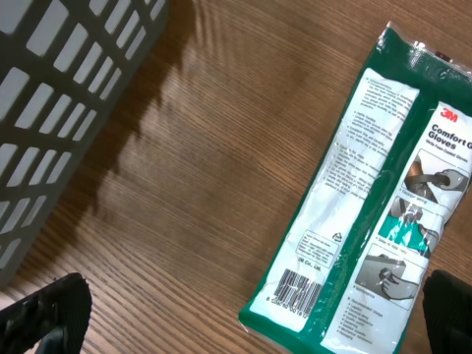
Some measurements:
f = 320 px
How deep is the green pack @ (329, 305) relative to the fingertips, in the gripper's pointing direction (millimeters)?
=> 125 mm.
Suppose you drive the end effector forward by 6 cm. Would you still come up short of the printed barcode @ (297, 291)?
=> Yes.
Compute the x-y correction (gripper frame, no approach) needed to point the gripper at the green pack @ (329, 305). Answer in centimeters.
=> Right 6.2 cm; down 14.5 cm.
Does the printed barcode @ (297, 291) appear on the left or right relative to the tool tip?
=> Right.
